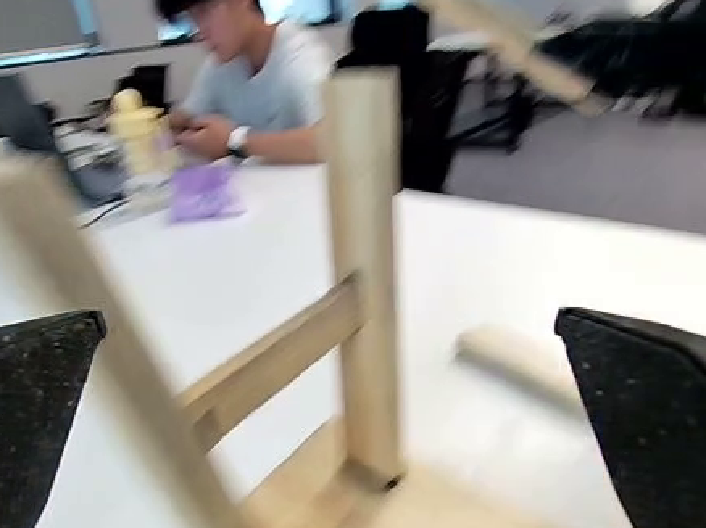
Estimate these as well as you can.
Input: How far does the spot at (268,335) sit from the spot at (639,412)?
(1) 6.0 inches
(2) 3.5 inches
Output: 1
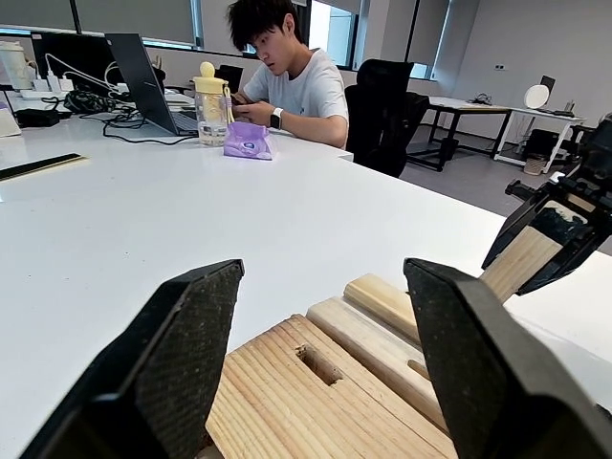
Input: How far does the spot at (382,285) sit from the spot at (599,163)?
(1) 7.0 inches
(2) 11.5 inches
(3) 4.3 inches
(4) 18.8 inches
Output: 1
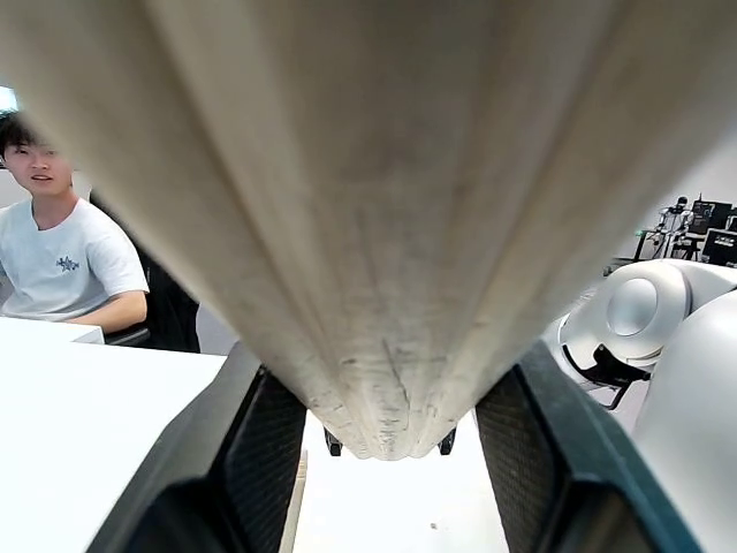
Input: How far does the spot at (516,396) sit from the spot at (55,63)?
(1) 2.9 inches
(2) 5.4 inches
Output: 1
